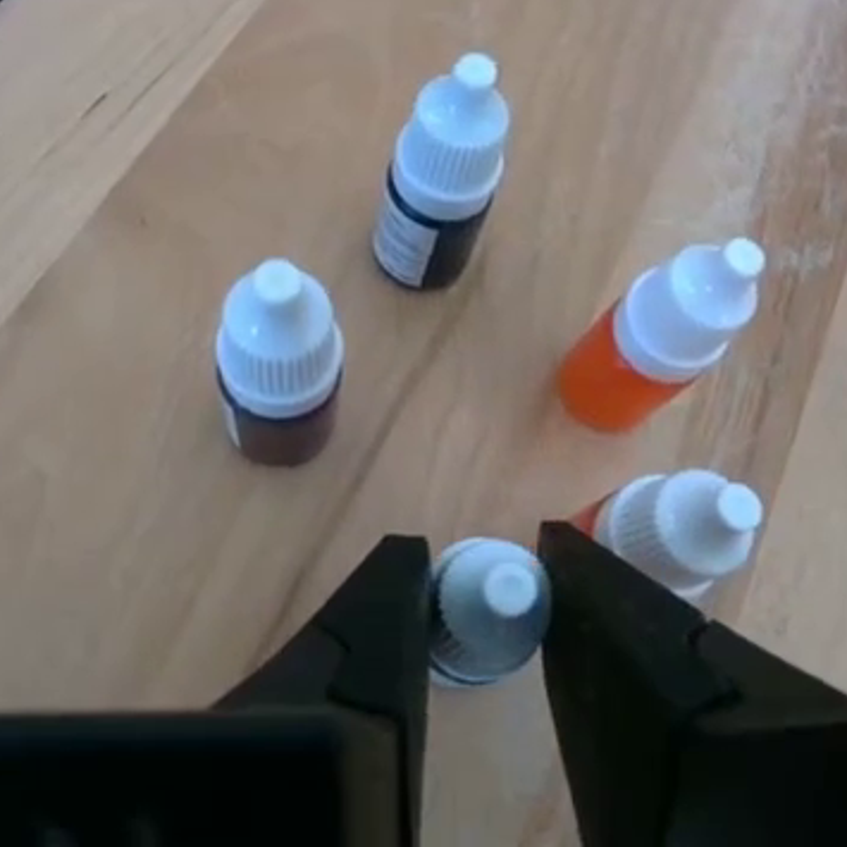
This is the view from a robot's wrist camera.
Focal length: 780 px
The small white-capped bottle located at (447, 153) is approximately 17 mm in width.
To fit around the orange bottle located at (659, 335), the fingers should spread 17 mm.
